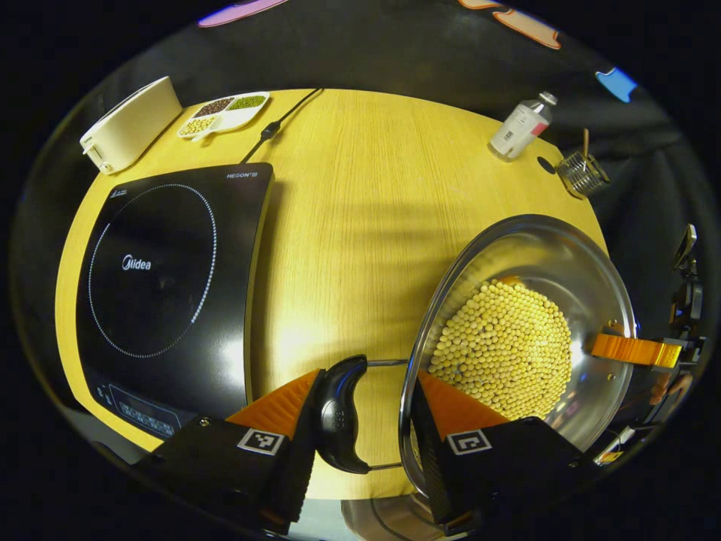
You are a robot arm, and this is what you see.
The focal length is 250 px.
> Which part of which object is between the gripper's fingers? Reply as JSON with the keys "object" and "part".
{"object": "metal pot", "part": "black handle"}
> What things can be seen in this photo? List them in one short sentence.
There is a black cooktop, a metal pot of yellow beans, a white divided dish, a bottle, a white box-like object and a small wire holder on a wooden table.
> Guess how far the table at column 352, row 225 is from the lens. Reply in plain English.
Depth: 25.0 cm.
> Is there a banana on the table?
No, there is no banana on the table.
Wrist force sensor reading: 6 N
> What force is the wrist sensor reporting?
The wrist sensor is reporting a force of 6 N.
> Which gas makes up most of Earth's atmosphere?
Nitrogen
